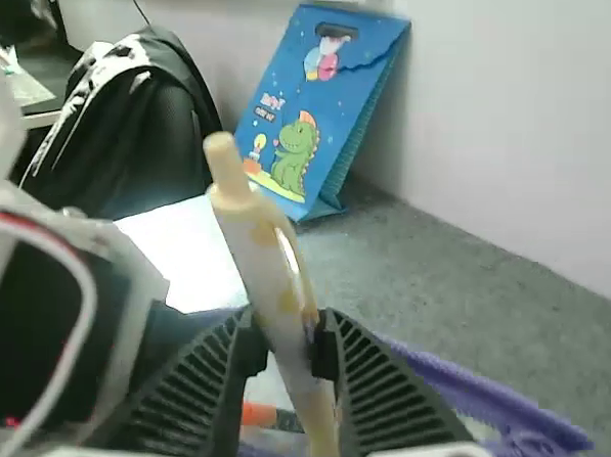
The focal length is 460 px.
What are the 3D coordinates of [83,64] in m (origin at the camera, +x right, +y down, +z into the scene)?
(-0.402, -0.297, 0.854)

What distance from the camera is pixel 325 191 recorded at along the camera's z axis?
55.0 cm

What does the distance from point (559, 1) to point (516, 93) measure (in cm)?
8.5

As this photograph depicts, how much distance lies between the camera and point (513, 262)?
0.480 meters

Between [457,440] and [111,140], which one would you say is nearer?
[457,440]

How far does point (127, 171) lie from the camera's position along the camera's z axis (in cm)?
78.7

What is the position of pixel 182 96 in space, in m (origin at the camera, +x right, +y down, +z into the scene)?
(-0.201, -0.216, 0.766)

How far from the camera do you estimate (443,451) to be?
0.240ft

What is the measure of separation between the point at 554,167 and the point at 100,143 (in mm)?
675

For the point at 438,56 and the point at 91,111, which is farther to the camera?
the point at 91,111

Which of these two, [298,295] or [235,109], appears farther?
[235,109]

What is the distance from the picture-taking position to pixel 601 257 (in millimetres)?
423

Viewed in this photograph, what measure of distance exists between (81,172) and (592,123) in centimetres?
75.7

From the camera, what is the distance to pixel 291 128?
0.599 meters

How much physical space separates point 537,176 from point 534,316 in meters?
0.140

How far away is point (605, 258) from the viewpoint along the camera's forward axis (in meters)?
0.420

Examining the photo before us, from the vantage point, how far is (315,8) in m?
0.640

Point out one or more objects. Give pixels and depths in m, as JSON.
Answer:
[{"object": "cream pen", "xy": [273, 290], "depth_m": 0.115}]
